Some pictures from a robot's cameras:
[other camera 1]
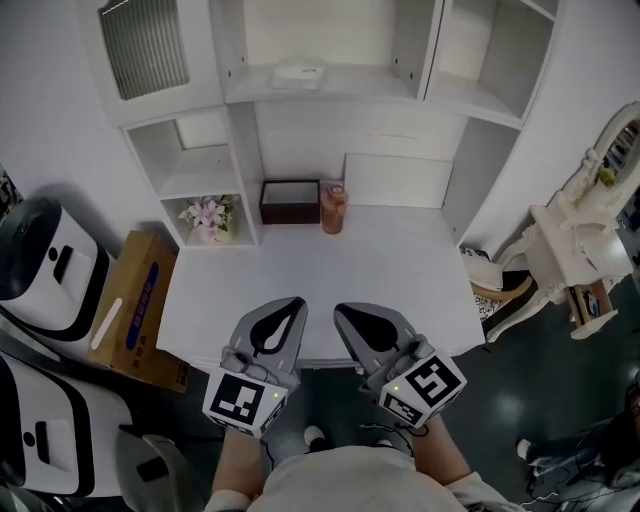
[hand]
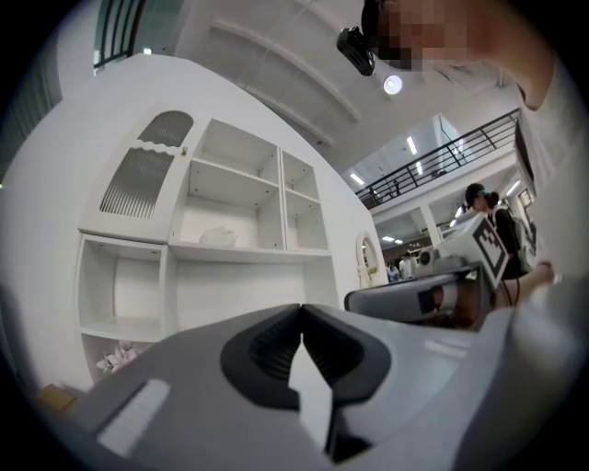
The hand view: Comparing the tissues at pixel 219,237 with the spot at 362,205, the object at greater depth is the spot at 362,205.
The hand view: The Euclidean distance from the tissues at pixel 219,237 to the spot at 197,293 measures 11.8 in.
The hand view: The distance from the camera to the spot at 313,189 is 34.8 in.
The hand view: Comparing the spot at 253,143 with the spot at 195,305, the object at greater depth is the spot at 253,143.
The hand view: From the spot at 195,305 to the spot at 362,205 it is 93.2 in.
